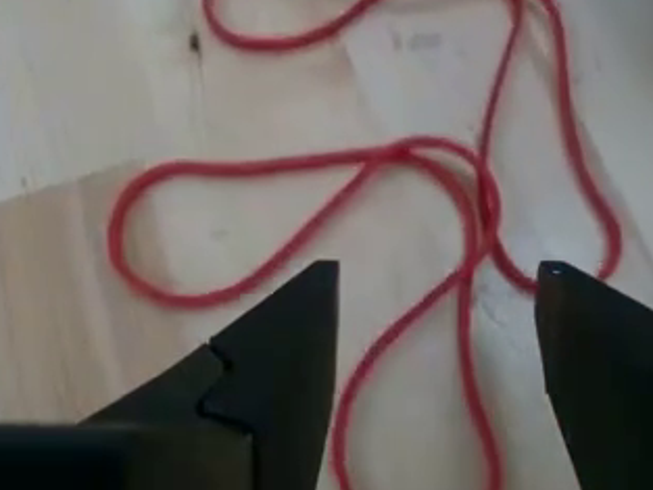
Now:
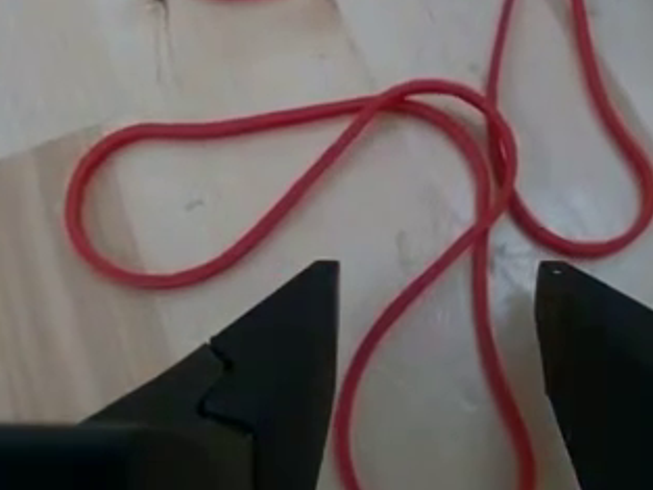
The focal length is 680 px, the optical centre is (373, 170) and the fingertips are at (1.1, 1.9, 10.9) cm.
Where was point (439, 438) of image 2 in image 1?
[423, 452]
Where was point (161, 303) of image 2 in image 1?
[187, 320]
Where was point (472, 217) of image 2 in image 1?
[460, 259]
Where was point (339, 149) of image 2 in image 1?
[348, 192]
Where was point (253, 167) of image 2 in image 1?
[272, 204]
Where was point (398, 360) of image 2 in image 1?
[389, 383]
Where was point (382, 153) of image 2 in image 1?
[386, 198]
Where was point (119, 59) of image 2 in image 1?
[158, 102]
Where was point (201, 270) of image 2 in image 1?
[223, 292]
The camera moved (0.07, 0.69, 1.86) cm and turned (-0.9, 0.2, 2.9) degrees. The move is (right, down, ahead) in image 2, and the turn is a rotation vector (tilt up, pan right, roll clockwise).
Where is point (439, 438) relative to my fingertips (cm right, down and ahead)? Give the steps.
In image 1: (423, 452)
Lens distortion: small
Without the rotation = (423, 452) rotated by (0.9, -0.2, -2.9) degrees = (434, 437)
Parallax in x = 434 - 439 = -5 px, too small to triangulate
Depth by eye ≈ 10.8 cm
Right of the camera = (x - centre x) · depth / focal length = (439 - 373) · 10.8 / 680 = 1.0 cm
Down from the camera = (y - centre y) · depth / focal length = (438 - 170) · 10.8 / 680 = 4.3 cm
From the fingertips = (right, down, depth) - fingertips = (1.0, 4.3, 10.8) - (1.1, 1.9, 10.9) = (-0.1, 2.4, -0.1) cm
If I closed now, would that point be between the fingertips? no
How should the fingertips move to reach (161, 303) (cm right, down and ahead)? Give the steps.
In image 1: (187, 320)
Lens distortion: small
Without the rotation = (187, 320) rotated by (0.9, -0.2, -2.9) degrees = (193, 318)
Parallax in x = 193 - 161 = 32 px
Pixels from centre = 193 - 373 = -180 px
Depth = (focal length · move right - pixels from centre · move ahead) / parallax = (680 · 0.07 - (-180) · 1.86) / 32 = (47.6 - (-334.8)) / 32 = 382.4 / 32 = 11.9 cm
Right of the camera = (x - centre x) · depth / focal length = (161 - 373) · 11.9 / 680 = -3.7 cm
Down from the camera = (y - centre y) · depth / focal length = (303 - 170) · 11.9 / 680 = 2.3 cm
From the fingertips = (right, down, depth) - fingertips = (-3.7, 2.3, 11.9) - (1.1, 1.9, 10.9) = (-4.8, 0.4, 1.0) cm
If I closed now, would that point be between the fingertips? maybe
